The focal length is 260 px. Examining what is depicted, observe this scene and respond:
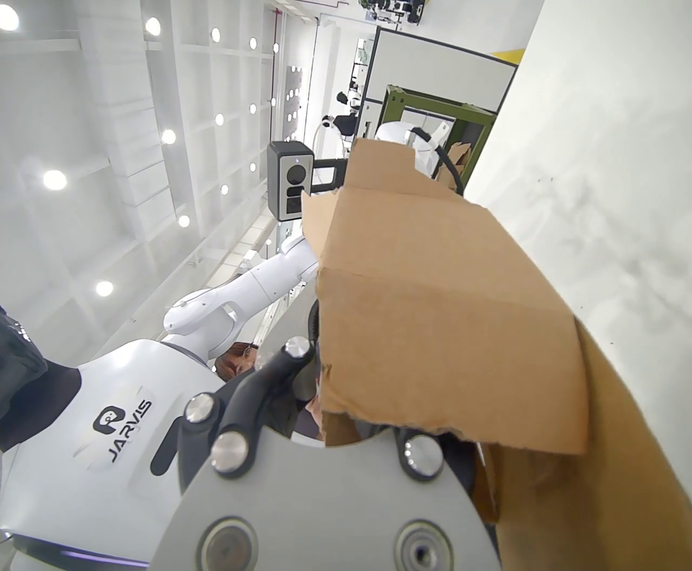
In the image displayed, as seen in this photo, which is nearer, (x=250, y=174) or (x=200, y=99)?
(x=200, y=99)

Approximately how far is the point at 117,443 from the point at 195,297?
0.293m

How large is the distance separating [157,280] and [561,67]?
5.688 metres

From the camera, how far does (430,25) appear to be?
3378 mm

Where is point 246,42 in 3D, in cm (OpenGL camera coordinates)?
(-191.6, 495.4, -533.0)

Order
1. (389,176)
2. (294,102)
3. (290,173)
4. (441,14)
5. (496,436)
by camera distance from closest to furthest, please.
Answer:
(496,436) → (389,176) → (290,173) → (441,14) → (294,102)

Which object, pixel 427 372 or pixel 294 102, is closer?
pixel 427 372

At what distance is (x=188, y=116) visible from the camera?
15.035 ft

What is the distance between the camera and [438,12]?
319.6 cm

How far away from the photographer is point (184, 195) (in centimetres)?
493.0

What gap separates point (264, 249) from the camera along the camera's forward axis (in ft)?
21.262

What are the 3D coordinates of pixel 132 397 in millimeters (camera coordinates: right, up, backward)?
(-261, -163, -317)

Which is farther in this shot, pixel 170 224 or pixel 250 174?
pixel 250 174

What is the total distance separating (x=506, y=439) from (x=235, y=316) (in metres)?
0.517

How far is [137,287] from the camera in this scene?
4.448m

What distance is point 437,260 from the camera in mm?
87

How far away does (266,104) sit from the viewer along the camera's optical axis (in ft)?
21.527

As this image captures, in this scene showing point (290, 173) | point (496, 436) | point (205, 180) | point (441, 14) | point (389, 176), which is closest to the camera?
point (496, 436)

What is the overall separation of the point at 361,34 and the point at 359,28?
0.369 ft

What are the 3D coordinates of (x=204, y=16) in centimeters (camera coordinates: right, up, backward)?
(-228.7, 446.6, -419.4)

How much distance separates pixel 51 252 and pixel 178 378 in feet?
15.158

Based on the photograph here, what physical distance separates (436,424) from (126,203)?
17.476 feet

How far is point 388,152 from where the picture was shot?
134mm
